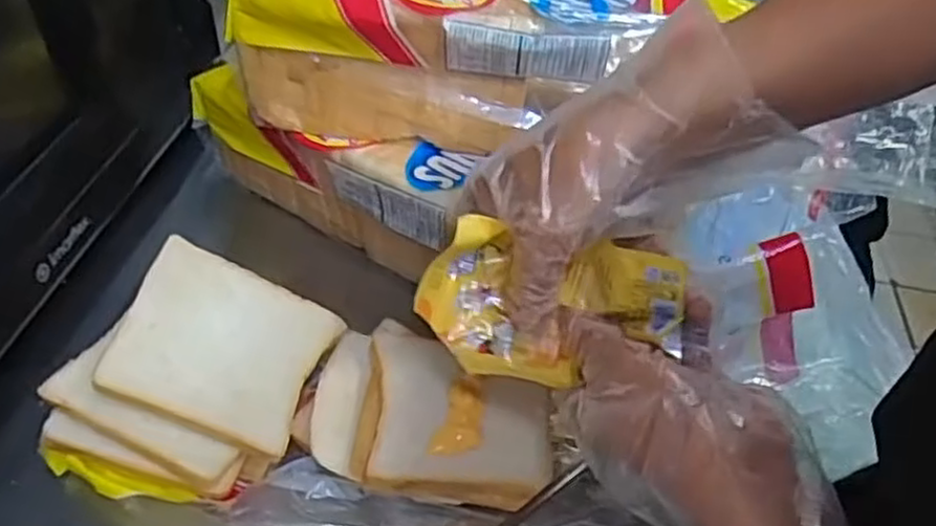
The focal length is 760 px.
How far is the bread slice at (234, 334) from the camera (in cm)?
37.4
